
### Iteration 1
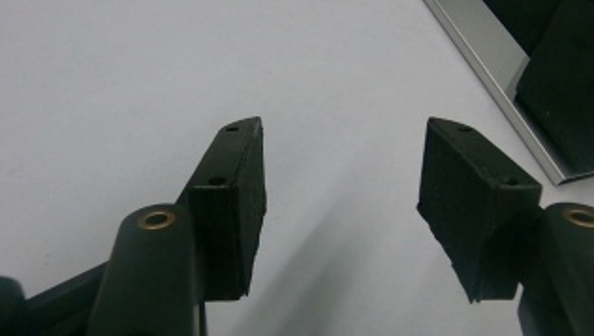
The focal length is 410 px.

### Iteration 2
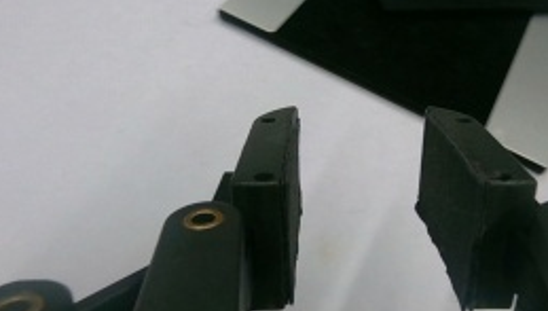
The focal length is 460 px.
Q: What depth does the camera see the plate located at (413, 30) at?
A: 216 mm
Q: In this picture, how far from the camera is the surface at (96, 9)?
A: 220 mm
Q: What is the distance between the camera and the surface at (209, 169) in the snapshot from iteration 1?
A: 85 mm
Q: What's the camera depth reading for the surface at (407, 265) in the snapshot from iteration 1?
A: 133 mm
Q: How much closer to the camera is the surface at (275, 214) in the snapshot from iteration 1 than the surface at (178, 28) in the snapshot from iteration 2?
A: 77 mm
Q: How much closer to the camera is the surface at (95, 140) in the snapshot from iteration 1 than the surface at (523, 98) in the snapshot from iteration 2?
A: 52 mm
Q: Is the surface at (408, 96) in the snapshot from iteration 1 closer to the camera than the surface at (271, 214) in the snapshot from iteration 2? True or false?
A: False
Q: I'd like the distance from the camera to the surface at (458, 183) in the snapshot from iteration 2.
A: 87 mm
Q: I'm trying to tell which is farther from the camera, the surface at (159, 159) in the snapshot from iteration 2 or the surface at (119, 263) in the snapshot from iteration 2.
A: The surface at (159, 159) in the snapshot from iteration 2
